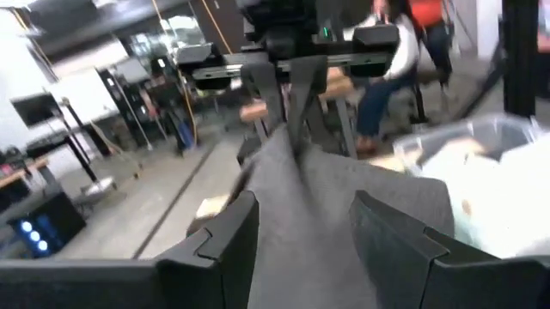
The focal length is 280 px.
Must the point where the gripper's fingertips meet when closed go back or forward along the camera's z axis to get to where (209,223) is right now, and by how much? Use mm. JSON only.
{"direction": "back", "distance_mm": 34}

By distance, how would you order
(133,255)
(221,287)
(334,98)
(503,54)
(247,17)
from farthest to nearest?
(133,255), (334,98), (503,54), (247,17), (221,287)

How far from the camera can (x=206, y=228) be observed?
2.88 inches

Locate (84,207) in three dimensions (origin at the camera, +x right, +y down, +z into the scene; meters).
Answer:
(-2.500, 0.650, 3.569)

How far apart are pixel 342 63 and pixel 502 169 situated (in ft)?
0.896

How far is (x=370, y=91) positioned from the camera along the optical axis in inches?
88.30

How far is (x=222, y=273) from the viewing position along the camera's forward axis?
0.199 feet

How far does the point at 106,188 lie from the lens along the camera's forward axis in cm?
390.1

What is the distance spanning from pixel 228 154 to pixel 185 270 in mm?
3992

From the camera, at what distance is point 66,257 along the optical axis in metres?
2.690

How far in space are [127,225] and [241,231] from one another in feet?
10.905

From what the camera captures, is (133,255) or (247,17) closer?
(247,17)

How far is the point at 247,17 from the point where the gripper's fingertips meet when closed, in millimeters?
176

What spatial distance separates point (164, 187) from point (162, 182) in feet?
0.711

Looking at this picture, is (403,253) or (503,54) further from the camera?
(503,54)

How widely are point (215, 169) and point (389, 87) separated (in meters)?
2.293

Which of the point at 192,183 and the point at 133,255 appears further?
the point at 192,183

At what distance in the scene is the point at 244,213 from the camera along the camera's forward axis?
0.083 m

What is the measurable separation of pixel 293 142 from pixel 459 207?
247mm

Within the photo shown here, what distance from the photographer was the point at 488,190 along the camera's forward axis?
1.078ft

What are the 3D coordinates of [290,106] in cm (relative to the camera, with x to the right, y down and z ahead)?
(1.1, -4.1, 22.5)

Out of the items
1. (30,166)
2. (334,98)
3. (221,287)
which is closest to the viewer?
(221,287)

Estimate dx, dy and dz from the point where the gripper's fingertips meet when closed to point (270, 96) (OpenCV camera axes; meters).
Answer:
(-0.016, -0.069, 0.118)

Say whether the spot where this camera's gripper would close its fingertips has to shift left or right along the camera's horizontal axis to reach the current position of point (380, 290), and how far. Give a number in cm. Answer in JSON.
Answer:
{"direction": "right", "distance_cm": 2.0}

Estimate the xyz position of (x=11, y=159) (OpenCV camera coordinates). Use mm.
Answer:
(-2942, 23, 3045)

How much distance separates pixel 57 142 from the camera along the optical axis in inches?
136.17

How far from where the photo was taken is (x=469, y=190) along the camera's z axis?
0.336 meters
